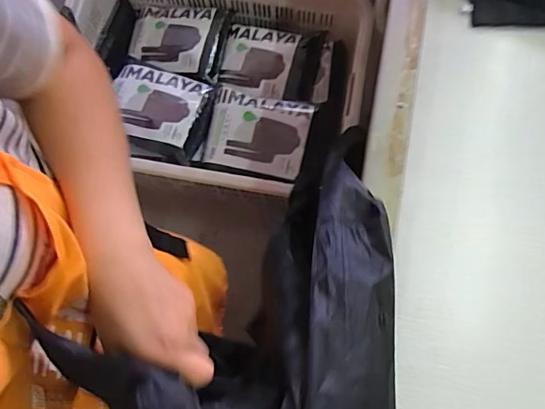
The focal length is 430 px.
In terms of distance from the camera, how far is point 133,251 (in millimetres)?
337

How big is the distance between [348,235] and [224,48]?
0.875 meters

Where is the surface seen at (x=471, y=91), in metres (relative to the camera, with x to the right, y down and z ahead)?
(0.268, -0.152, 0.583)

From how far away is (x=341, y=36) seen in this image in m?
1.229

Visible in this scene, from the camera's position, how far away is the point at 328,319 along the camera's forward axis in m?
0.423

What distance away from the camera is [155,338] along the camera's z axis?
1.046 feet

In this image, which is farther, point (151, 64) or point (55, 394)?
point (151, 64)

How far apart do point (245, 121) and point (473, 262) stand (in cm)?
71.7

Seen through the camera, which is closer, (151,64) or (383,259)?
(383,259)

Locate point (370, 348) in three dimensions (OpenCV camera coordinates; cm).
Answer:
(9.6, 14.1, 41.5)

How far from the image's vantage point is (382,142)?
1.859 feet

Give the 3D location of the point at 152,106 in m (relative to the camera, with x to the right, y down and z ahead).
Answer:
(-0.311, -0.254, 1.134)

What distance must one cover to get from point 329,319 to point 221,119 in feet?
2.601

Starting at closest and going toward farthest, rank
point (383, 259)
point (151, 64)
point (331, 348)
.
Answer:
1. point (331, 348)
2. point (383, 259)
3. point (151, 64)

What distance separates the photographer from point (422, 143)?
565mm

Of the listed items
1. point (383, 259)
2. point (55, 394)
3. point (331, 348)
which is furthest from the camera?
point (383, 259)

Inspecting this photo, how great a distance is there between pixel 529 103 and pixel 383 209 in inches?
10.38

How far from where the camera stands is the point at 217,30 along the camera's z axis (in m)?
1.207

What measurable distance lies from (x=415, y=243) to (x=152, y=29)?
105.6 centimetres

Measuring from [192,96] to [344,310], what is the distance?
2.864ft

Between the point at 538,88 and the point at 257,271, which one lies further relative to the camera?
the point at 257,271

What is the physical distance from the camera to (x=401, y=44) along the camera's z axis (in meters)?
0.598

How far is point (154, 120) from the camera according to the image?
1.117 m
